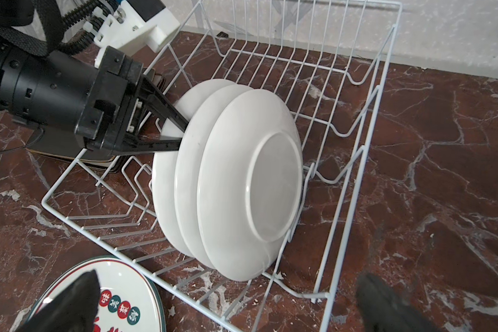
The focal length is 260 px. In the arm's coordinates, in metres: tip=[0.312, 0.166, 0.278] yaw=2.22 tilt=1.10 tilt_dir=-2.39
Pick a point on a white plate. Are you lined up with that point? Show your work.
White plate: pixel (250, 176)
Going straight down, the gripper lands at: (267, 319)
Error right in the image: about 0.004 m
Error up in the image: about 0.101 m
Image right, in the arm's axes = (cos(yaw), sin(yaw)) = (cos(2.22), sin(2.22)) = (-0.605, 0.797)
Image up, in the arm's axes = (-sin(yaw), cos(yaw)) = (-0.797, -0.605)
Move = error right * image right + error up * image up = 0.004 * (-0.605, 0.797) + 0.101 * (-0.797, -0.605) = (-0.083, -0.058) m
Target = tip + move = (0.312, 0.166) + (-0.083, -0.058) = (0.229, 0.108) m
Length of the move = sqrt((-0.083)^2 + (-0.058)^2) = 0.101 m
Lined up (within 0.02 m)? 0.101 >= 0.02, so no
